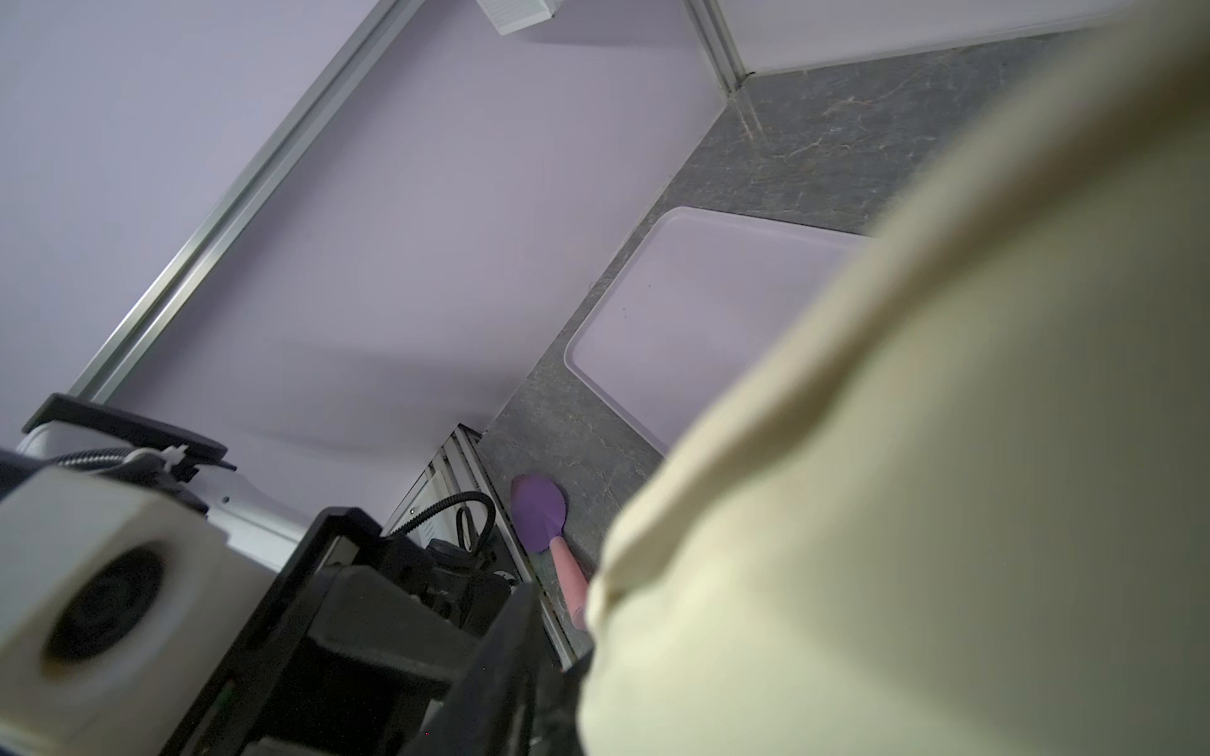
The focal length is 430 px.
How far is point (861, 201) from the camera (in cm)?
43.8
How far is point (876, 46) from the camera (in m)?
0.530
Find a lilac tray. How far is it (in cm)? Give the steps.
Position in the image: (720, 276)
Edge pixels: (604, 401), (772, 221)
Size in the image = √((772 - 604)² + (401 - 221)²) = 246 px
True size ≈ 27.9 cm
Distance from the camera = focal length · true size / size in the image = 430 · 27.9 / 246 = 48.8 cm
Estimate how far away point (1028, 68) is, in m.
0.393
